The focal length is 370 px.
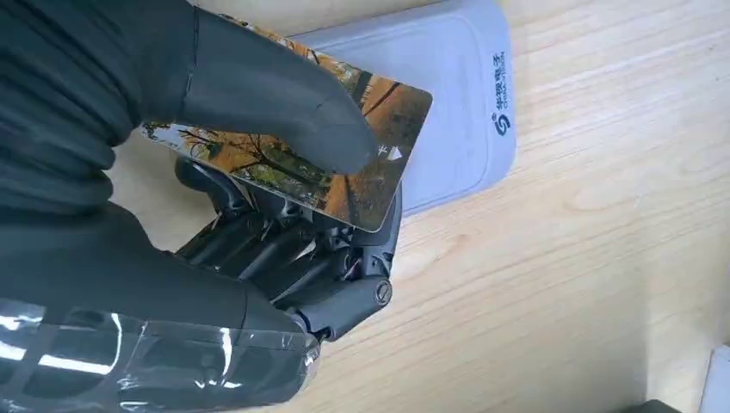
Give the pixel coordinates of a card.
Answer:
(373, 169)

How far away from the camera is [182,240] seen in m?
0.181
